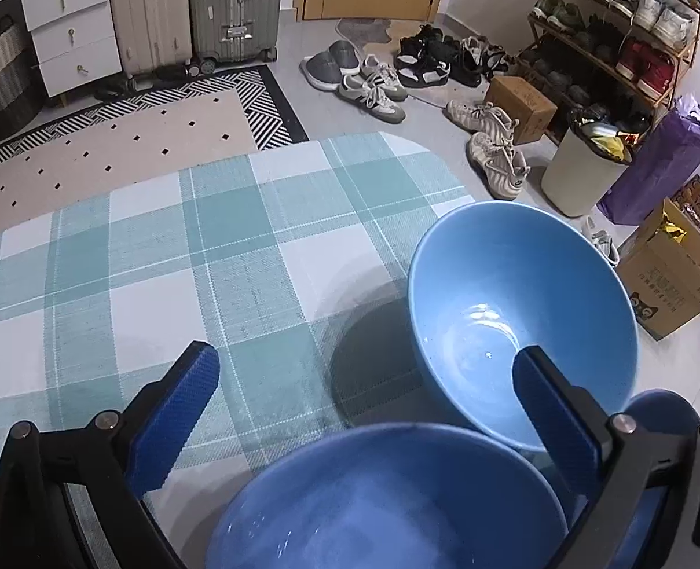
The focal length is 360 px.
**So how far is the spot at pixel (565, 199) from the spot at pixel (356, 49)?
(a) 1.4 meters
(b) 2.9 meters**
(a)

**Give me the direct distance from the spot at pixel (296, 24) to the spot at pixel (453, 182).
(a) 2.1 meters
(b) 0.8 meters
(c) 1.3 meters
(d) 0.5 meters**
(a)

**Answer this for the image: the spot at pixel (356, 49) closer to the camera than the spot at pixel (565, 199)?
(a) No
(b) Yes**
(a)

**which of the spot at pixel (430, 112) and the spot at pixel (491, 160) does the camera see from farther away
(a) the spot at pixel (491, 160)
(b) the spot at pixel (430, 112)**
(b)

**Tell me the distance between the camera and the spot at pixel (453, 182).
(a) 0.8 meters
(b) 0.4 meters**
(b)

